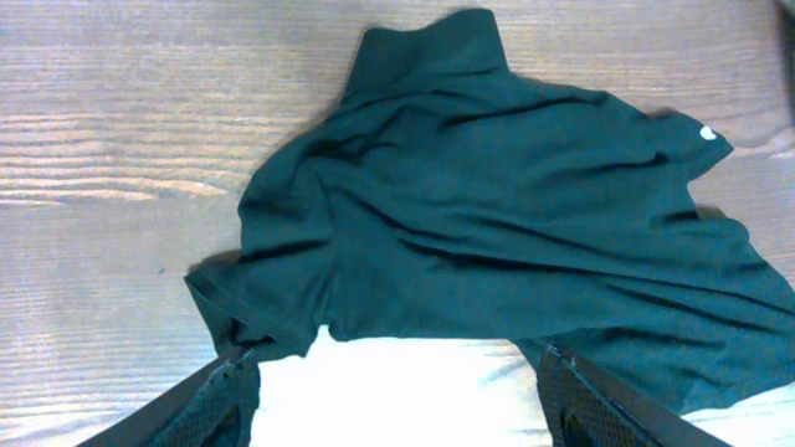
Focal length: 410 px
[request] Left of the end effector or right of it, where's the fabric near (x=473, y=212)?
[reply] Confirmed: right.
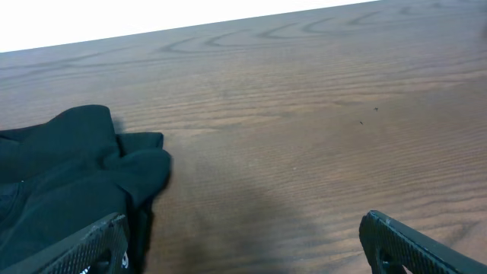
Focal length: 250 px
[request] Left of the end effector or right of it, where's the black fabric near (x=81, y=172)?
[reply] Confirmed: left.
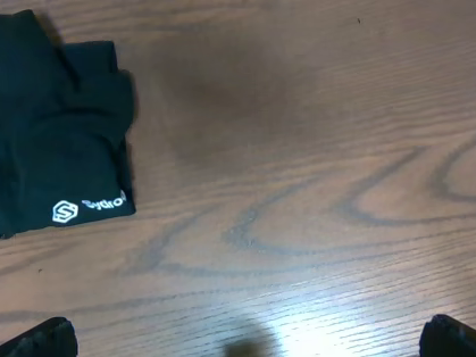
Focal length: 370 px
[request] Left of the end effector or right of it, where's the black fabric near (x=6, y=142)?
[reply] Confirmed: left.
